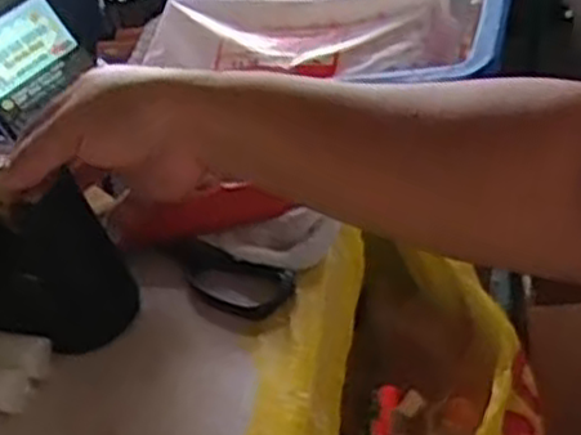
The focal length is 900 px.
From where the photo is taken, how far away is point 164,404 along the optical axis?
47.7cm

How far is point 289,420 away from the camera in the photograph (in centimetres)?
45.5

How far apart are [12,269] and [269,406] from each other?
17.5 cm

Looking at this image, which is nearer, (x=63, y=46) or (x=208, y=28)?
(x=63, y=46)

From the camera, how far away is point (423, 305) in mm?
654

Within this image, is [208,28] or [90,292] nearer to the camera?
[90,292]

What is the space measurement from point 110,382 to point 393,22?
0.406 m

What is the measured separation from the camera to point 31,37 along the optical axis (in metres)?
0.580

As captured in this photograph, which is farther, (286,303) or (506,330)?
(506,330)

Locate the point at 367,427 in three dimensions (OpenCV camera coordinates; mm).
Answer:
(52, 141, 607)

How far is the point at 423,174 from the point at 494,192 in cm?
3.4

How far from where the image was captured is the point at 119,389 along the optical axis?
497 millimetres

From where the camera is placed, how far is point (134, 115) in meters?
0.442

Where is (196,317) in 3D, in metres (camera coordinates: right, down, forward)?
(-0.053, 0.057, 0.519)

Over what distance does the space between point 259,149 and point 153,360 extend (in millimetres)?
143

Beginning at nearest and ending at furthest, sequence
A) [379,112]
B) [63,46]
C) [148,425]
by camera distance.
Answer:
1. [379,112]
2. [148,425]
3. [63,46]

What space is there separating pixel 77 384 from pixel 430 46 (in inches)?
15.83

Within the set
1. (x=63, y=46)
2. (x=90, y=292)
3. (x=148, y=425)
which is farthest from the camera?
(x=63, y=46)

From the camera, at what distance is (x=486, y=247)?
429 millimetres

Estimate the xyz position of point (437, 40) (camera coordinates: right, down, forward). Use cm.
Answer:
(12.3, -14.8, 74.4)

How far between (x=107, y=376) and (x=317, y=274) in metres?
0.129

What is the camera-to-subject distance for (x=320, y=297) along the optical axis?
0.510 m

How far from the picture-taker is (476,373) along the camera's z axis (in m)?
0.646
